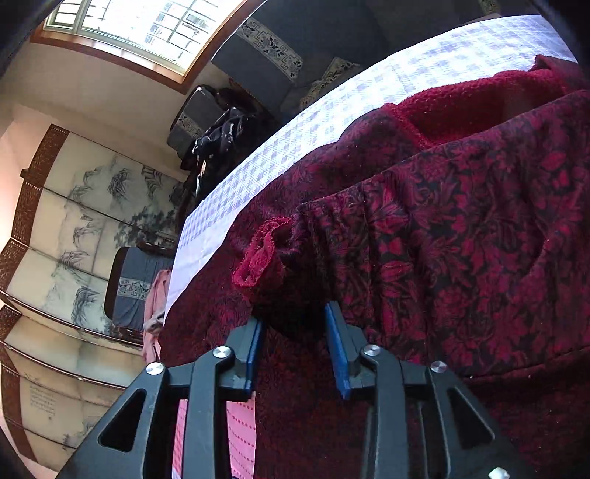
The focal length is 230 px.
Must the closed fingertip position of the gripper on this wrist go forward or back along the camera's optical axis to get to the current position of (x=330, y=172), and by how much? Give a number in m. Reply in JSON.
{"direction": "forward", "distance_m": 0.042}

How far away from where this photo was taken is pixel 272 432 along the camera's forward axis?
13.0 cm

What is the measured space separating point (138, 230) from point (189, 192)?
46.9cm

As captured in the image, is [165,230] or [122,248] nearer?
[122,248]

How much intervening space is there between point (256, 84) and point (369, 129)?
93.0 cm

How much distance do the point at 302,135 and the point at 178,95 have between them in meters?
1.191

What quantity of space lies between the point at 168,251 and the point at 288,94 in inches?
39.48

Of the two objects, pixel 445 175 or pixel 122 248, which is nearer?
pixel 445 175

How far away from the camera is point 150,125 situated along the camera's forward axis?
105.4cm

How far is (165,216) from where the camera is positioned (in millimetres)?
1347

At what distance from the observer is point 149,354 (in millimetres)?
672

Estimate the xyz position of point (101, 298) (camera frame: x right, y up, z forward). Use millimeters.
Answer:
(-1229, -297, 1051)

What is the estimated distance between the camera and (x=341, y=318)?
92mm

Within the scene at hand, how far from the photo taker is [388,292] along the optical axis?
110 millimetres

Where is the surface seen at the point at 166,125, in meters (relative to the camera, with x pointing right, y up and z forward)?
(-0.788, 0.782, 1.082)

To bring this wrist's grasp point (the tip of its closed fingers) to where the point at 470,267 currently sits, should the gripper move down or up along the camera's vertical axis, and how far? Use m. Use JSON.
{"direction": "up", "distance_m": 0.029}

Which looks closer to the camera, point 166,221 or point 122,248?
point 122,248

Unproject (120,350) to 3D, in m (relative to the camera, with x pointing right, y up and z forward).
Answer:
(-1.069, -0.602, 1.003)

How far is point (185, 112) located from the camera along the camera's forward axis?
93.7 centimetres

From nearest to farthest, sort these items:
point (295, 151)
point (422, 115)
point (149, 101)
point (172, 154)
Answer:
point (422, 115), point (295, 151), point (149, 101), point (172, 154)

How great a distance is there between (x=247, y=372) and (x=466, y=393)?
70 millimetres

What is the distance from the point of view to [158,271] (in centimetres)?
106.9

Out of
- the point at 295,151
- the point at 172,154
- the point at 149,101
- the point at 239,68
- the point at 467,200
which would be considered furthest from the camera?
the point at 172,154

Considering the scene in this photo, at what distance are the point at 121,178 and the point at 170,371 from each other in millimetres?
1607

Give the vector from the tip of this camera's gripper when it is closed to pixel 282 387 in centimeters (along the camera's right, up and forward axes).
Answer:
(-1.0, -6.0, 1.3)

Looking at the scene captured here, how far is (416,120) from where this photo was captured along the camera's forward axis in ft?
0.416

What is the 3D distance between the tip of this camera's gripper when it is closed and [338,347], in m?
0.057
